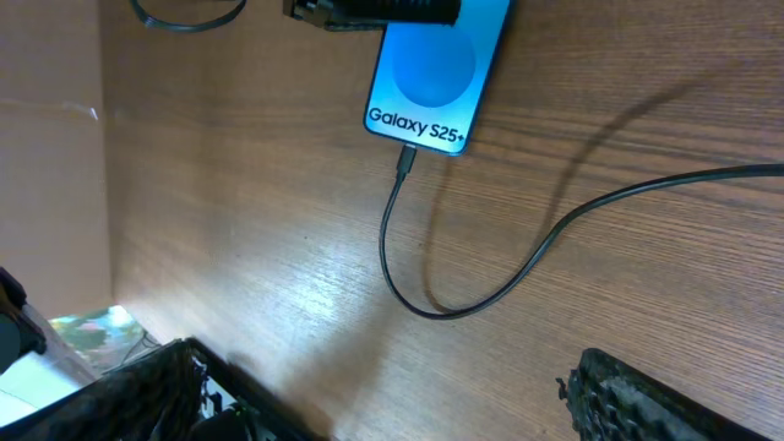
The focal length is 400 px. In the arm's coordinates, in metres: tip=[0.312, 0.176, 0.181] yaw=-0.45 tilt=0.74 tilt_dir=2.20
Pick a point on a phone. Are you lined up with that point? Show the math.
Phone: at (436, 56)
Spot straight below the gripper: (583, 252)
Offset right in the picture ≈ -0.094 m
Offset up in the picture ≈ 0.127 m
Picture right, in the arm's axes = (cos(yaw), sin(yaw)) = (cos(-0.45), sin(-0.45)) = (0.900, -0.435)
Picture up, in the arm's axes = (-sin(yaw), cos(yaw)) = (0.435, 0.900)
Move = offset right × picture right + offset up × picture up = -0.094 × (0.900, -0.435) + 0.127 × (0.435, 0.900) = (-0.029, 0.155) m
New position = tip + move = (0.312, 0.176) + (-0.029, 0.155) = (0.283, 0.331) m
Length of the move = √((-0.029)² + 0.155²) = 0.158 m
Lined up (within 0.02 m)? 0.158 ≥ 0.02, so no
